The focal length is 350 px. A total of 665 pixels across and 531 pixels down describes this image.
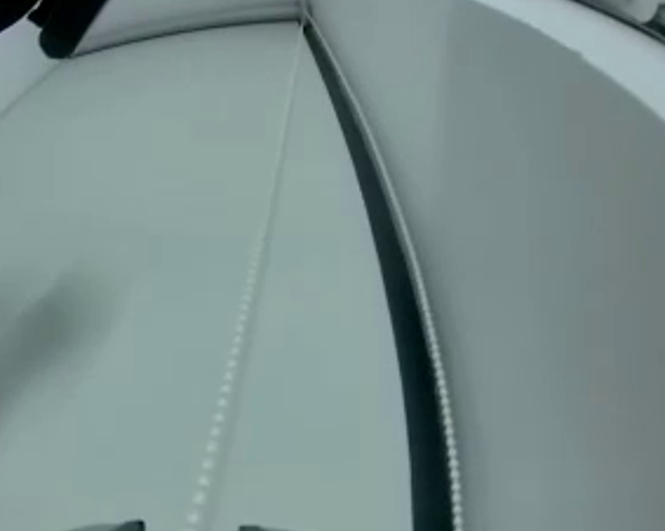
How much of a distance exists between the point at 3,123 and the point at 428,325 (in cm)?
90.2

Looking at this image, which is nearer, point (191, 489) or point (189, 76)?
point (191, 489)

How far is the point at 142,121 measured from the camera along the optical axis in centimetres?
51.4

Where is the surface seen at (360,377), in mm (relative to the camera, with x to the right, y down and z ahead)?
(23, 79, 257)

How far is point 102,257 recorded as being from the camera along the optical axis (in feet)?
0.98

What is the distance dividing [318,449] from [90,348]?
0.19 m

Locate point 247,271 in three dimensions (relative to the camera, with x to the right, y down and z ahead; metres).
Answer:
(-0.072, 0.004, 0.308)

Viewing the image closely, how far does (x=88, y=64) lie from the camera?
0.80m

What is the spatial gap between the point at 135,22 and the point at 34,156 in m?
0.75

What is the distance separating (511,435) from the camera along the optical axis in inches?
7.08

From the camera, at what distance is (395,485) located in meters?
0.21

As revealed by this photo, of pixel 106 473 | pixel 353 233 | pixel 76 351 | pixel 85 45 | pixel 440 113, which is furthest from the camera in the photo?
pixel 85 45

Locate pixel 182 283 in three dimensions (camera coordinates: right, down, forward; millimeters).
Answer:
(-127, 12, 289)

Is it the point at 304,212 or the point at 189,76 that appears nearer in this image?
the point at 304,212

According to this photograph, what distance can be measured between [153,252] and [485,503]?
0.33 m

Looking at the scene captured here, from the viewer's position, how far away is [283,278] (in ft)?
1.01

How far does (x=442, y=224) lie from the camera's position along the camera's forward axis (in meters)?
0.29

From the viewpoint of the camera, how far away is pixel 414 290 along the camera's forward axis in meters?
0.34

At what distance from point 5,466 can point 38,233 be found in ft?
0.90

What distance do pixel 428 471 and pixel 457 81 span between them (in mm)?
263

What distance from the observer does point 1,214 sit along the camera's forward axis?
1.111 ft

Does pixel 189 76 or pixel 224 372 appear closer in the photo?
pixel 224 372

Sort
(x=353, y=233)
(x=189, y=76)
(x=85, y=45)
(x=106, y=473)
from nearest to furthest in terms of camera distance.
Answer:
(x=106, y=473) → (x=353, y=233) → (x=189, y=76) → (x=85, y=45)
